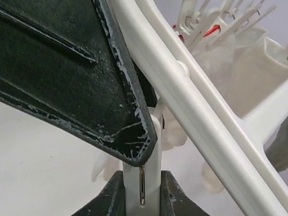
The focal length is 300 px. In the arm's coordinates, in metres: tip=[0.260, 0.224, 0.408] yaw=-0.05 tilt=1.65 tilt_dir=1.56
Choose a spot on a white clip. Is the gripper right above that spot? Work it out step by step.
White clip: pixel (141, 180)
Going straight down, the gripper lands at: (144, 177)
Offset right in the image: about -0.010 m
Offset up in the image: about -0.019 m
Image right, in the arm's axes = (cos(yaw), sin(yaw)) = (cos(-0.05), sin(-0.05)) = (0.999, -0.050)
Image up, in the arm's axes = (-sin(yaw), cos(yaw)) = (0.050, 0.999)
Move = offset right * image right + offset up * image up = -0.010 * (0.999, -0.050) + (-0.019) * (0.050, 0.999) = (-0.011, -0.018) m
Target = tip + move = (0.260, 0.224) + (-0.011, -0.018) = (0.249, 0.206) m
Length of the move = sqrt((-0.011)^2 + (-0.018)^2) = 0.021 m
Lined up (within 0.02 m)? 0.021 >= 0.02, so no
